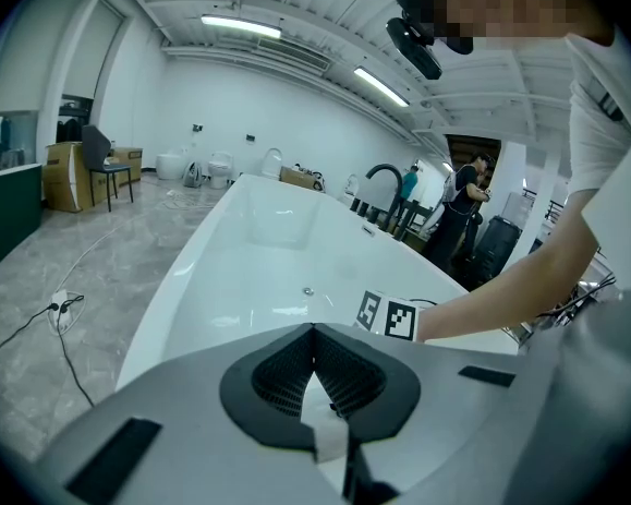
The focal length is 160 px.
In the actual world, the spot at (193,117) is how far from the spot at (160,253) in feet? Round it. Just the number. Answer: 11
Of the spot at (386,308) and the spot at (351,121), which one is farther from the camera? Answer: spot at (351,121)
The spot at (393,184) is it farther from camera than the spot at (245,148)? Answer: Yes.
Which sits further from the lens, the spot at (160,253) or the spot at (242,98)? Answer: spot at (242,98)
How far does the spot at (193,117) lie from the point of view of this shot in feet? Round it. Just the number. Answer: 7
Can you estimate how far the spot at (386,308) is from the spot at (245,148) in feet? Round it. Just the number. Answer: 12
